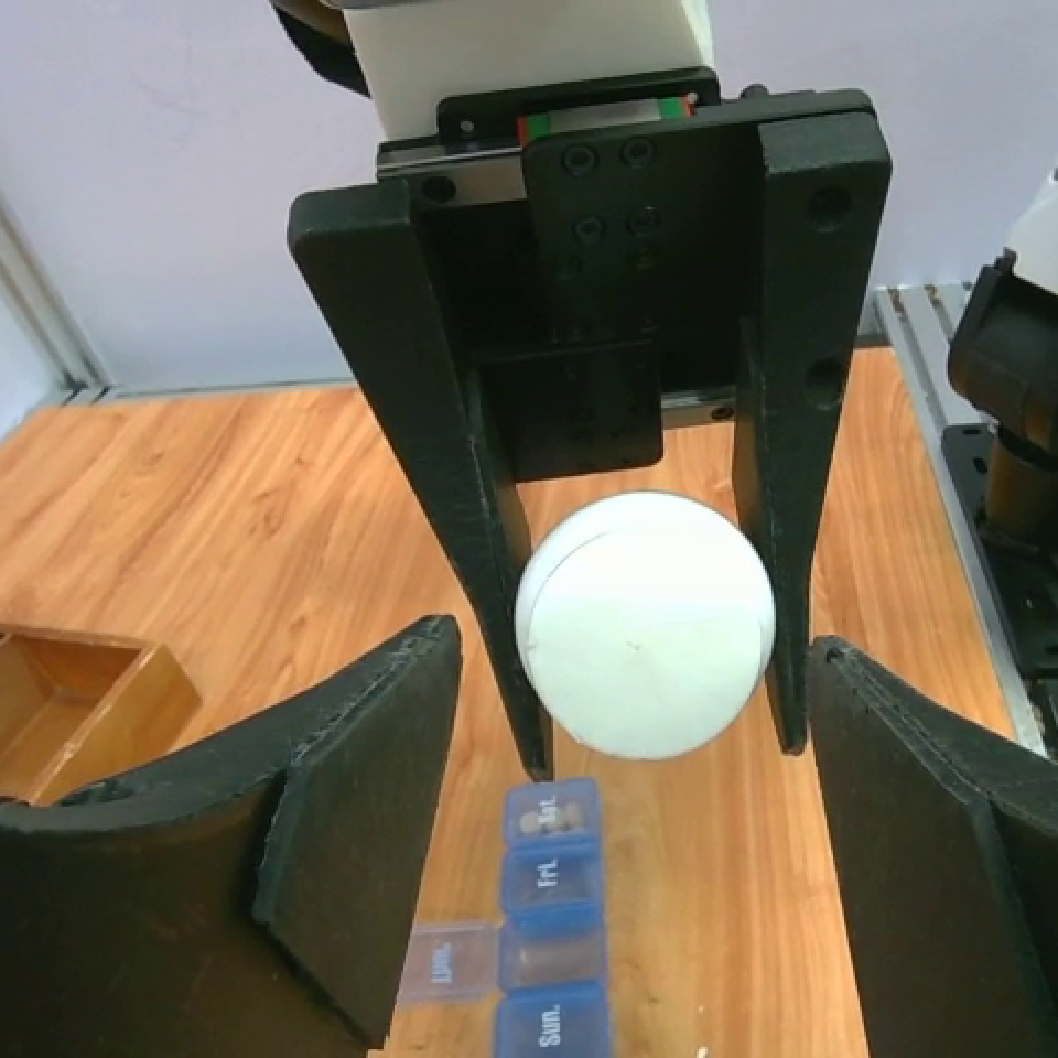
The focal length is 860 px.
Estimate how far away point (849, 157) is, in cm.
13.7
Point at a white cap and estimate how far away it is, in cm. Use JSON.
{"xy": [644, 622], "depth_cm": 13.9}
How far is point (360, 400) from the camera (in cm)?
67.2
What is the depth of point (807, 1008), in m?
0.304
